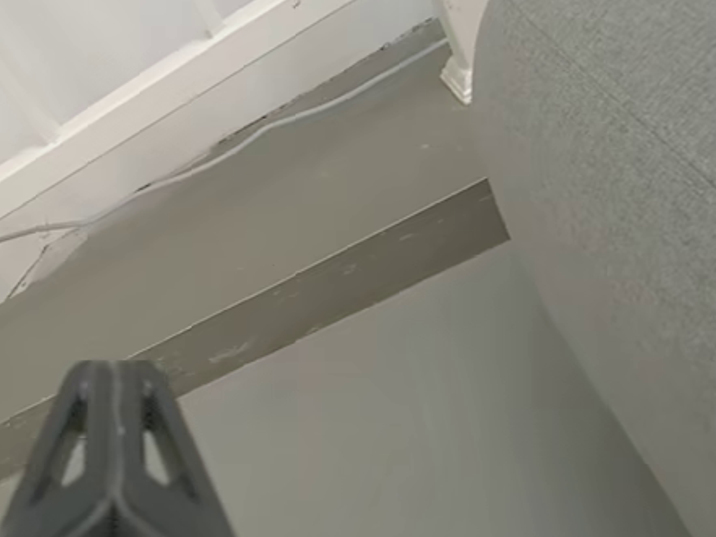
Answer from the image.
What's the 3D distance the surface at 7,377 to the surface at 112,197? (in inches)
roughly 12.1 inches
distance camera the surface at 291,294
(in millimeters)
roughly 766 millimeters
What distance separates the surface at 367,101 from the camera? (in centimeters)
roughly 92.6 centimeters
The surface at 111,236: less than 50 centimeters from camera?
no
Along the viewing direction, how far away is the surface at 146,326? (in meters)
roughly 0.790 meters
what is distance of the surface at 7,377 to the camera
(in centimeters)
roughly 83.1 centimeters
